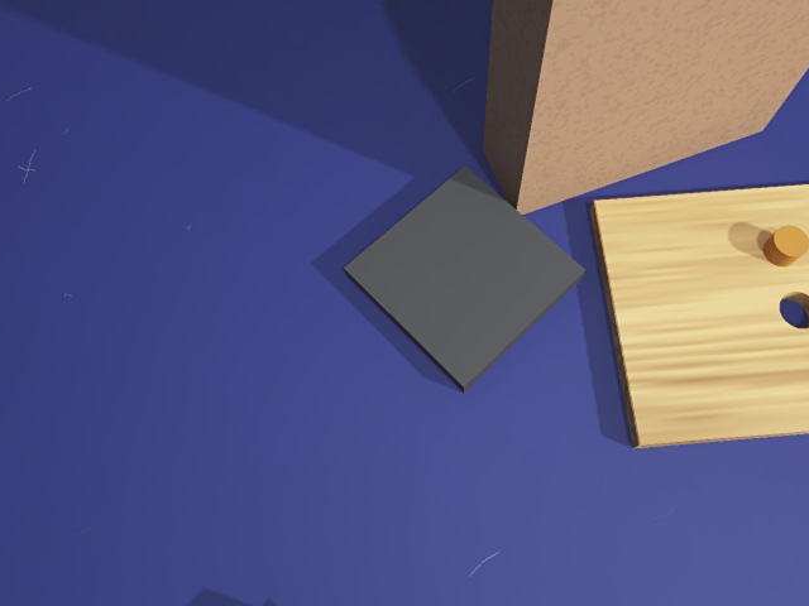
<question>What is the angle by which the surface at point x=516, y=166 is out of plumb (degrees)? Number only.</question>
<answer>0</answer>
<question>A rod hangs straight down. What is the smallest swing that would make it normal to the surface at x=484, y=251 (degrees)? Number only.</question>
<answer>0</answer>
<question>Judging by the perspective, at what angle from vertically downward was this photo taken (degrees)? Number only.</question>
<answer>22</answer>
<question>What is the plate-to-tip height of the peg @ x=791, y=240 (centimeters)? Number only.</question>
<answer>1</answer>
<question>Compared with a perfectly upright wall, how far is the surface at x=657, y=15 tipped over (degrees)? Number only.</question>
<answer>0</answer>
